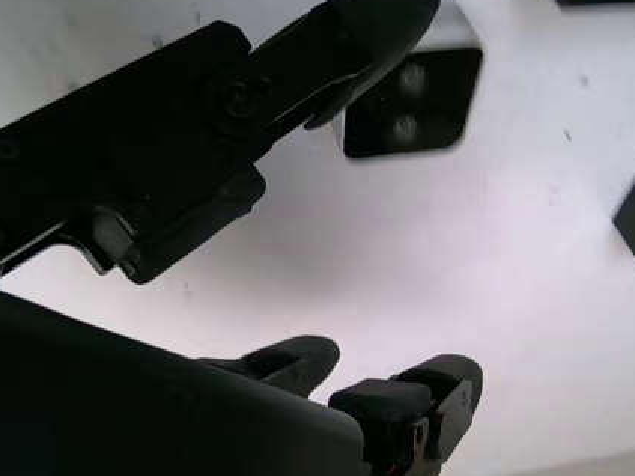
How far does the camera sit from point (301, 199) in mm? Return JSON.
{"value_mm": 246}
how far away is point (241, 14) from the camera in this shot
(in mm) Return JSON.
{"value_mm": 184}
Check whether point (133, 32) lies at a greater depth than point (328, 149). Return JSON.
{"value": false}
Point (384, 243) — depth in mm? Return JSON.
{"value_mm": 277}
